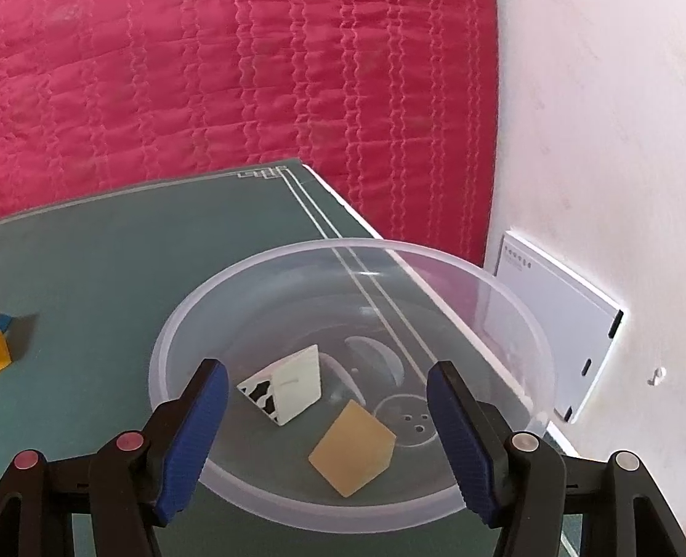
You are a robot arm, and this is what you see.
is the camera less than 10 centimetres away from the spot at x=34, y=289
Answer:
Nope
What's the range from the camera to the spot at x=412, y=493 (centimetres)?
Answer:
The depth is 15.4 centimetres.
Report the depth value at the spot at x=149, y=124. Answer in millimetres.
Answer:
Somewhere near 588 millimetres.
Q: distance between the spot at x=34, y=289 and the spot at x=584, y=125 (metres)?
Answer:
I'd say 0.917 metres.
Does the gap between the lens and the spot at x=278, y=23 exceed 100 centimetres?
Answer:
Nope
